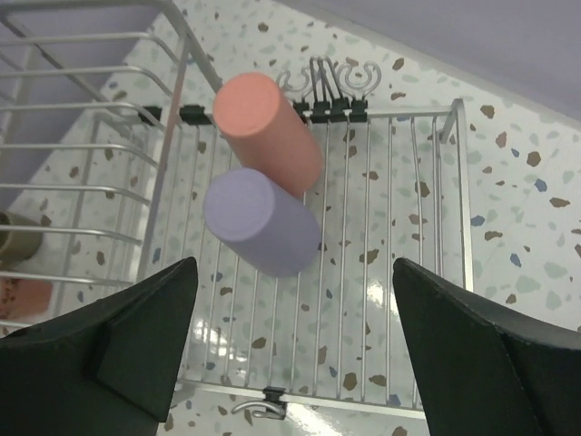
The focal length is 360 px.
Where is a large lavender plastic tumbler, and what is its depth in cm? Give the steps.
Location: (251, 213)
Opposite edges: (237, 254), (284, 190)
Apparent size = sqrt((284 - 237)**2 + (254 - 190)**2) = 79 px
Actual size ~ 6.4 cm
Depth = focal length * actual size / apparent size = 360 * 6.4 / 79 = 29.2 cm
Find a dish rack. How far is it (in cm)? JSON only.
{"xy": [313, 338], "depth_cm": 40.7}
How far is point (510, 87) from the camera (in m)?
0.434
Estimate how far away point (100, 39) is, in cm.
25.8
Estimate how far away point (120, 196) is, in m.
0.500
